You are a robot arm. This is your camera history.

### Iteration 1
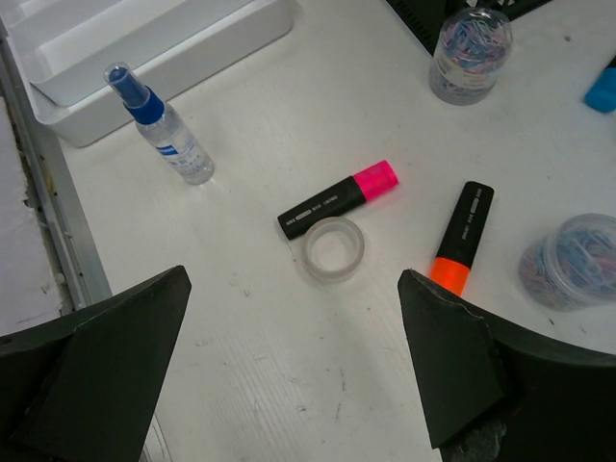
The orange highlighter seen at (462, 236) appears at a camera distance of 11.5 inches.
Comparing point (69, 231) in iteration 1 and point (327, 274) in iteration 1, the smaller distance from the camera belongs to point (327, 274) in iteration 1.

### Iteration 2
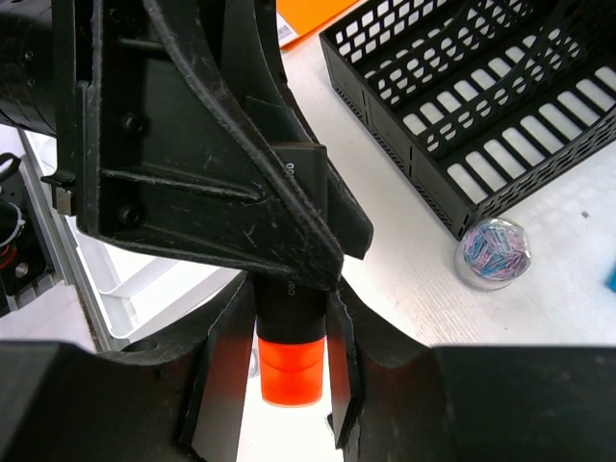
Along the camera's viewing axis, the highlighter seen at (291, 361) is 5.7 inches out.
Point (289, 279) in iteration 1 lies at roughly 12.3 inches from the camera.
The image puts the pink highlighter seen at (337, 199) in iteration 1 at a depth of 12.4 inches.

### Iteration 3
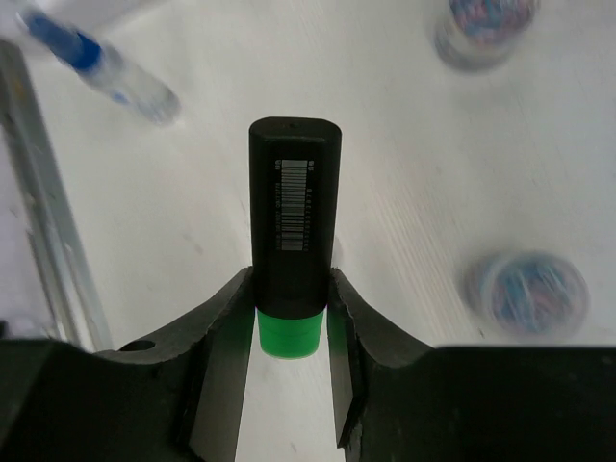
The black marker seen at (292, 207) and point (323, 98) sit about 8.9 inches from each other.
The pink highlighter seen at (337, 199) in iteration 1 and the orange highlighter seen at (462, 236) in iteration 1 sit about 4.0 inches from each other.
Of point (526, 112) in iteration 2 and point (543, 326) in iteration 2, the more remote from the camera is point (526, 112) in iteration 2.
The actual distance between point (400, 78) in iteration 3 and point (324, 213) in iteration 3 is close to 9.1 inches.
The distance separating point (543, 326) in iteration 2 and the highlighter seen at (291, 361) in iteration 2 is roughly 11.9 inches.
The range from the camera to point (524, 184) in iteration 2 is 13.0 inches.
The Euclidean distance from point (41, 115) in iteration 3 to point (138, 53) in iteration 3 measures 4.7 inches.
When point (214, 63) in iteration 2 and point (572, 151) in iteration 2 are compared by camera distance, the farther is point (572, 151) in iteration 2.
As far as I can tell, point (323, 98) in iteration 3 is 12.3 inches from the camera.
